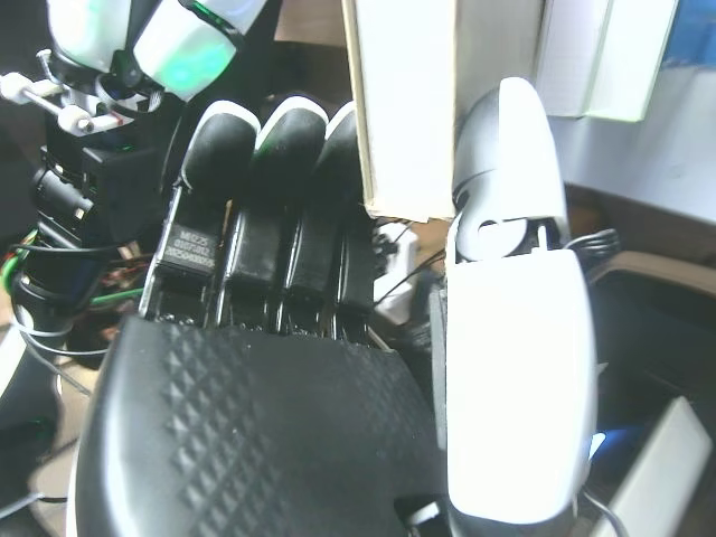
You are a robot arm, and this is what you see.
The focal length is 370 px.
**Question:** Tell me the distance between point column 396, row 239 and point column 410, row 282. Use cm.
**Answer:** approximately 8.8 centimetres

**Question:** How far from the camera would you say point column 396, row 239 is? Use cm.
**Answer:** approximately 67.4 centimetres

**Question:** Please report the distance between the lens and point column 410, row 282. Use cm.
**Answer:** approximately 71.0 centimetres

